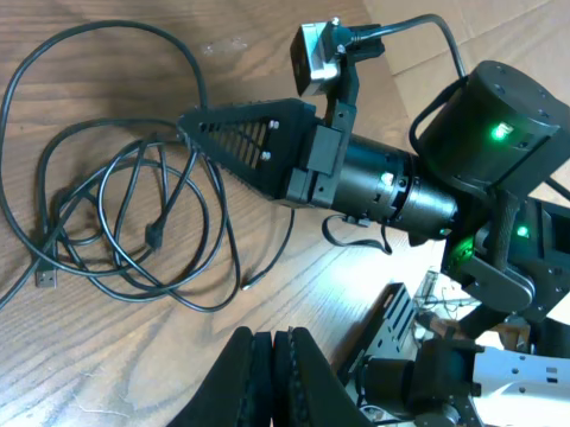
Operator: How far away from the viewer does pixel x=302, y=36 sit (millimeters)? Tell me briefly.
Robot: Pixel x=302, y=36 lies at roughly 260 mm from the camera.
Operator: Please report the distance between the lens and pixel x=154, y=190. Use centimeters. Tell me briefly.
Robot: From the lens, pixel x=154, y=190 is about 36 cm away.
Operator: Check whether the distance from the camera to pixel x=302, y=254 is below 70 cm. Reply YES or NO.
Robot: YES.
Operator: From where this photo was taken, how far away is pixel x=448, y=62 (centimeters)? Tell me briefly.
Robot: Pixel x=448, y=62 is at a depth of 81 cm.
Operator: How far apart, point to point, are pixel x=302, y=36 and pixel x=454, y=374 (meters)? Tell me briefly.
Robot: A string stretched from pixel x=302, y=36 to pixel x=454, y=374 would measure 0.36 m.
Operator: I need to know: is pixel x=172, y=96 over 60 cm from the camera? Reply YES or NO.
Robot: NO.
